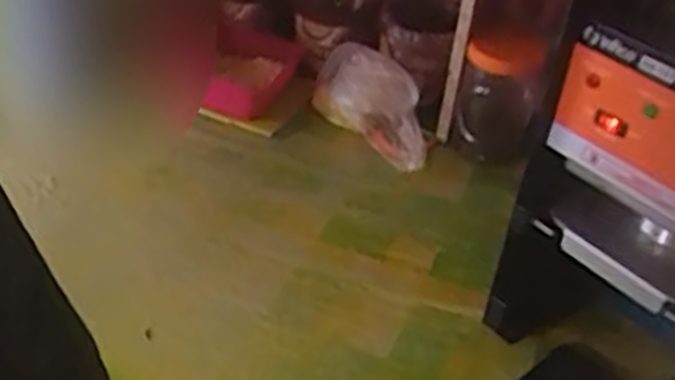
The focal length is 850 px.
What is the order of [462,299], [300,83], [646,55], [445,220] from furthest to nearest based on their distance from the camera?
[300,83] > [445,220] > [462,299] > [646,55]

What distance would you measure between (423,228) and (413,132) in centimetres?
14.8

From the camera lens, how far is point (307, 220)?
1038 millimetres

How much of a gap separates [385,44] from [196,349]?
557 millimetres

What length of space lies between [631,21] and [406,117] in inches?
17.05

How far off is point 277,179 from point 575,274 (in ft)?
1.349

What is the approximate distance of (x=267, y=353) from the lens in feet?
2.737

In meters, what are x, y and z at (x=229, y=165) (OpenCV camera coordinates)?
(-0.147, -0.034, 1.161)

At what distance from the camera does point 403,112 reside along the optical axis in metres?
1.130

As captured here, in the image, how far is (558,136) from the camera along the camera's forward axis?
0.766 metres

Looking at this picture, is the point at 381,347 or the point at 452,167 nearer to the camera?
the point at 381,347

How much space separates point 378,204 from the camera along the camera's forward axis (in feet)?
3.567

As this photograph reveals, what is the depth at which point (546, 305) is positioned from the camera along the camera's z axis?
929 mm

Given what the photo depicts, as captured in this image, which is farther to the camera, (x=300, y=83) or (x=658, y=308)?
(x=300, y=83)

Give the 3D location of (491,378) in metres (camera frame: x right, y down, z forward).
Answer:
(0.153, 0.186, 0.841)

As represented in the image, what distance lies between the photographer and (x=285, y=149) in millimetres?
1161

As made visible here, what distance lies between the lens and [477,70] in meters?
1.116

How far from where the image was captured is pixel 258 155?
1.167 metres

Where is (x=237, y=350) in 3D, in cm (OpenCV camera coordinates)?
(-9.9, 15.8, 83.6)

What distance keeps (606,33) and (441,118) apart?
1.574 feet

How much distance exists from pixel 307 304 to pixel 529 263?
251 mm

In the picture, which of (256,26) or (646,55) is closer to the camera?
(646,55)

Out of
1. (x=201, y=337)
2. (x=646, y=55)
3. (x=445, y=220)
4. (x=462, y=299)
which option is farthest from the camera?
(x=445, y=220)
